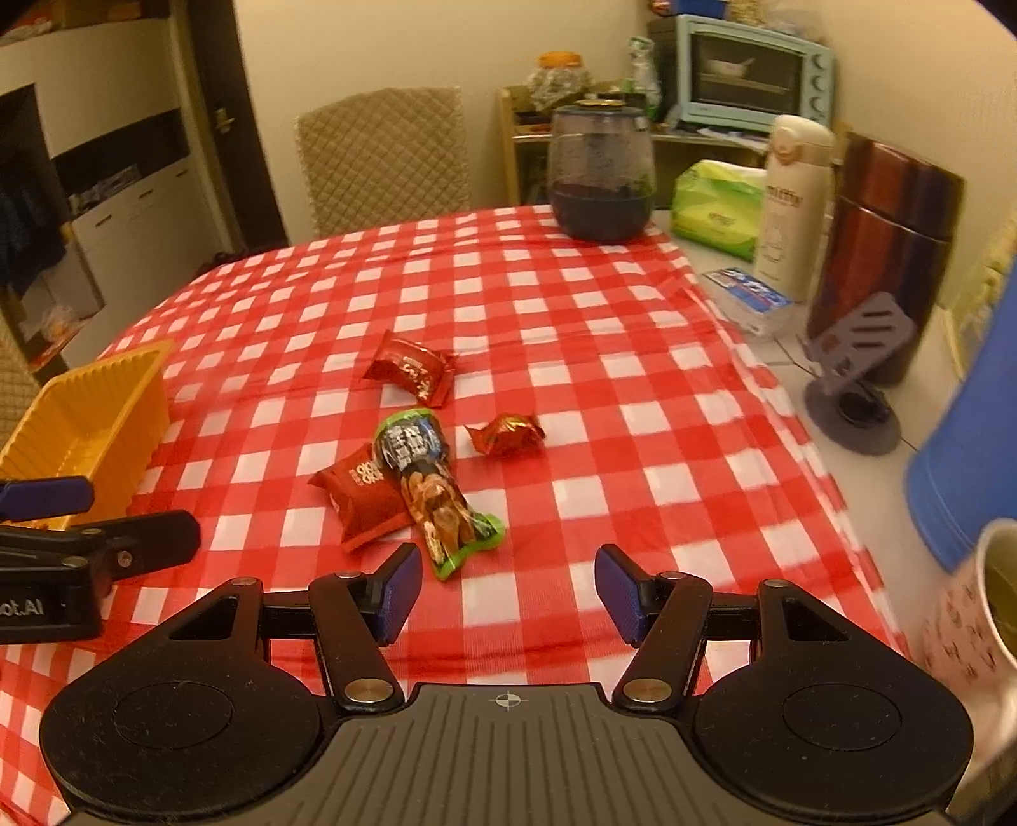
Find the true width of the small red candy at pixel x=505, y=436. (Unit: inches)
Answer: About 1.0 in.
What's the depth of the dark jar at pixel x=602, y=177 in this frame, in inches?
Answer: About 17.7 in.
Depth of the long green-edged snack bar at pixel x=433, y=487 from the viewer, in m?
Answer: About 0.244 m.
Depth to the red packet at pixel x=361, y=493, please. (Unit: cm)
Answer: About 25.3 cm.
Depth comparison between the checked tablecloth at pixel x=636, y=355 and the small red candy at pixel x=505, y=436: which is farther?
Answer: The checked tablecloth.
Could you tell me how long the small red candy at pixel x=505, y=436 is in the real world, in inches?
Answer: About 1.7 in.
